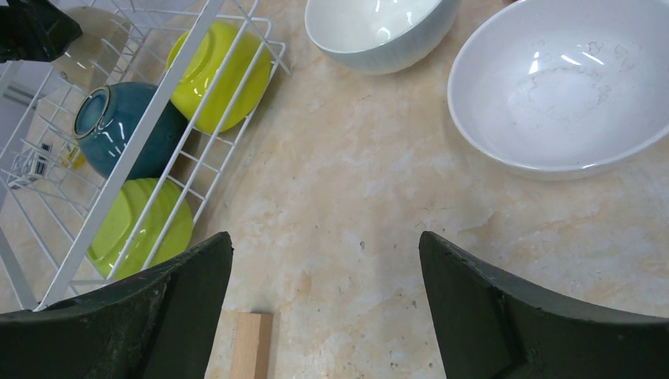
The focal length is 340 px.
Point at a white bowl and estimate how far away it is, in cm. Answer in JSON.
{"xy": [363, 28], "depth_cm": 30.0}
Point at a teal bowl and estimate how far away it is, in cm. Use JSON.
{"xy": [112, 108], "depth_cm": 32.5}
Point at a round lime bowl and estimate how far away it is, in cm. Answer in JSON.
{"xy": [121, 217], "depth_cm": 29.7}
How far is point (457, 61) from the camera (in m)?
0.205
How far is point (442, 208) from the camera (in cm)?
23.6
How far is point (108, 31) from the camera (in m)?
0.410
